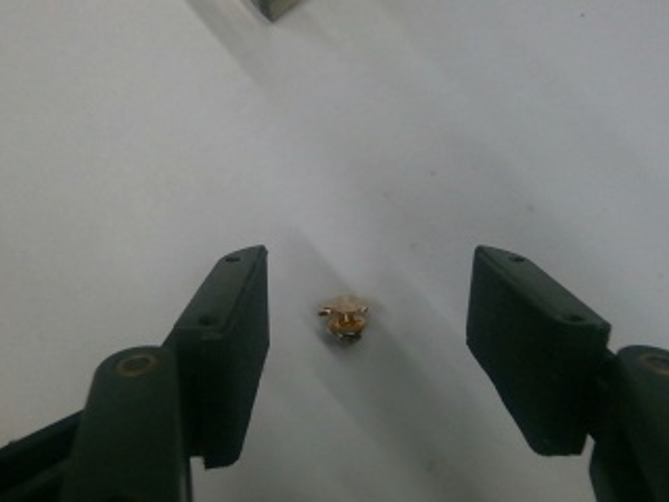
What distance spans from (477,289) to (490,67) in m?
0.08

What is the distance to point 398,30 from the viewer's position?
14.0 cm

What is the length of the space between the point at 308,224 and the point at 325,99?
39mm

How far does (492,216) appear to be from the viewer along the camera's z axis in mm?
132

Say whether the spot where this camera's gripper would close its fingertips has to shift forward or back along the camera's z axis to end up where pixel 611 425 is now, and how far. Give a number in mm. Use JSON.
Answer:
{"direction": "back", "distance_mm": 48}

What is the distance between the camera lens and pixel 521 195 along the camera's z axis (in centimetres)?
13.3

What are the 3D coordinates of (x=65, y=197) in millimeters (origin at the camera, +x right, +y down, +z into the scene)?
(-79, -16, 131)

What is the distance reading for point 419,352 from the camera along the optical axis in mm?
127

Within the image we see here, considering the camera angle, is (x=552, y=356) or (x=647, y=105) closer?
(x=552, y=356)

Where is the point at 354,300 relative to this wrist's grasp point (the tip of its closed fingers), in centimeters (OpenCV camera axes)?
(0.0, 0.7, 1.5)

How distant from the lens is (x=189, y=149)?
134 millimetres

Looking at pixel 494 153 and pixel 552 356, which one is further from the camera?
pixel 494 153

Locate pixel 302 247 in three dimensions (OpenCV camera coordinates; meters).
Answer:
(-0.009, -0.001, 0.130)

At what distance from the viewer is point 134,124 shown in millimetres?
134

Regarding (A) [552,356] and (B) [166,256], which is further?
(B) [166,256]

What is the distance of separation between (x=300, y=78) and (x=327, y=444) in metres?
0.11

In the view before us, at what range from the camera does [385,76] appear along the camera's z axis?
5.42 inches

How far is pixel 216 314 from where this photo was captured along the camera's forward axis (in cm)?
7.1

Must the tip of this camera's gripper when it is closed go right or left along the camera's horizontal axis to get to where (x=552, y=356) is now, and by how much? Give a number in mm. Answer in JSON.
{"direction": "right", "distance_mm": 28}

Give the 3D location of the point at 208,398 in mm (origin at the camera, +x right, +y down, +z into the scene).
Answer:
(-19, 22, 66)

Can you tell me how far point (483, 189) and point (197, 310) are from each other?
93 mm

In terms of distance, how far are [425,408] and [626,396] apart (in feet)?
0.23

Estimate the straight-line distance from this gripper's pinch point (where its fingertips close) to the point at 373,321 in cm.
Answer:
2.1

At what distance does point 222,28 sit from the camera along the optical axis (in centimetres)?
13.9

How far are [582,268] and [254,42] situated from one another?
11.8 centimetres
